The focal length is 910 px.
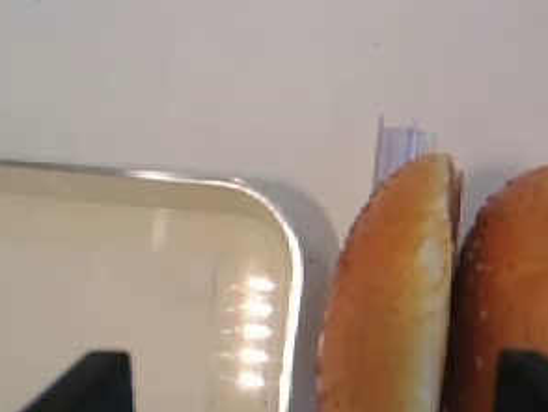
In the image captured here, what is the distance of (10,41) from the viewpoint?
1.125 feet

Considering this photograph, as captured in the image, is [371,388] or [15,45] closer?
[371,388]

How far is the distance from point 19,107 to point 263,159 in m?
0.10

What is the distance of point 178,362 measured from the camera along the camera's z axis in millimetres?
311

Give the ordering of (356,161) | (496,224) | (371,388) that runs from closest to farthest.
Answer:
(371,388) < (496,224) < (356,161)

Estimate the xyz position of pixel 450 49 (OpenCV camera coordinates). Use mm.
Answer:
(58, -52, 300)

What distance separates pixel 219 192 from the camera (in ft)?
0.98

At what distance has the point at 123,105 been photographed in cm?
32.9

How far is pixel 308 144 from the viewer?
31.1 centimetres

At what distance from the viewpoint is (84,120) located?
333 mm

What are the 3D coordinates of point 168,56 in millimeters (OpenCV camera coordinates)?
(-37, -53, 327)

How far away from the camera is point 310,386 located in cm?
30.0

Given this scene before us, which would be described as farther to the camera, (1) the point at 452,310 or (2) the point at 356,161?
(2) the point at 356,161

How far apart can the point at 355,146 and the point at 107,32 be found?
101 millimetres

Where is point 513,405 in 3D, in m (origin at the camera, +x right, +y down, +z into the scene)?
(0.028, 0.024, 0.106)

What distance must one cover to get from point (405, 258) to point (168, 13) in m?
0.17

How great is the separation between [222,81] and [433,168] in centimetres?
12.5

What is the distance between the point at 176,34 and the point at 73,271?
9.1 cm

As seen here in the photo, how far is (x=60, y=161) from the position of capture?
1.094ft

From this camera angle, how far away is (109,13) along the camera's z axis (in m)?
0.33

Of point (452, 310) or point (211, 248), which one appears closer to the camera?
point (452, 310)

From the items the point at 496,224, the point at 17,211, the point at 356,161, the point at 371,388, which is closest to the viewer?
the point at 371,388

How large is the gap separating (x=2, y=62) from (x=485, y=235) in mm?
205
